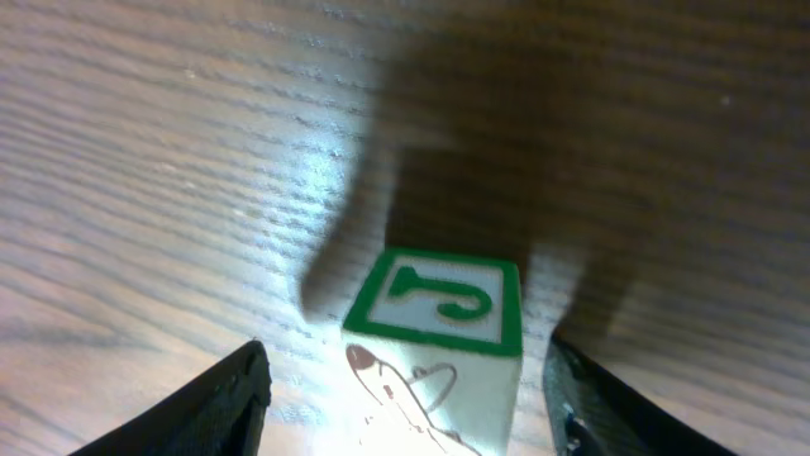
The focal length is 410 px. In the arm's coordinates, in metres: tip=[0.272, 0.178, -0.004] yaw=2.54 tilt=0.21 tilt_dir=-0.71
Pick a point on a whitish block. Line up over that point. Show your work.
Whitish block: at (432, 324)
Where the gripper would land: (400, 377)
Gap right in the picture: about 0.008 m
Gap up in the picture: about 0.027 m
Picture right, in the arm's axes = (cos(yaw), sin(yaw)) = (cos(2.54), sin(2.54)) = (-0.824, 0.566)
Picture up, in the arm's axes = (-sin(yaw), cos(yaw)) = (-0.566, -0.824)
Move = gap right * picture right + gap up * picture up = 0.008 * (-0.824, 0.566) + 0.027 * (-0.566, -0.824) = (-0.022, -0.018) m
Target = tip + move = (0.272, 0.178) + (-0.022, -0.018) = (0.250, 0.160) m
Length of the move = sqrt((-0.022)^2 + (-0.018)^2) = 0.028 m
Lined up already (within 0.02 m)? 0.028 >= 0.02, so no
